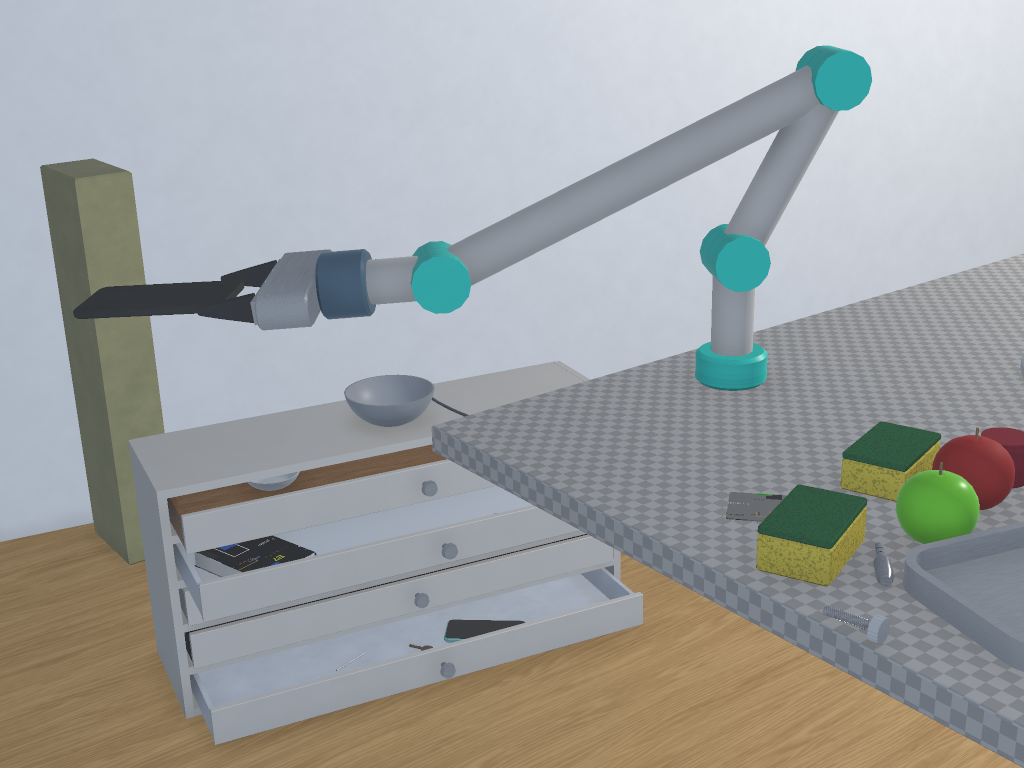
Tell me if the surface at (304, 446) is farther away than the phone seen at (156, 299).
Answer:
yes
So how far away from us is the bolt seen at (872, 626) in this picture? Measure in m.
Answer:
0.90
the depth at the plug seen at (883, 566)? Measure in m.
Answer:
0.99
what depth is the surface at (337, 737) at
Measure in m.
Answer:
2.20
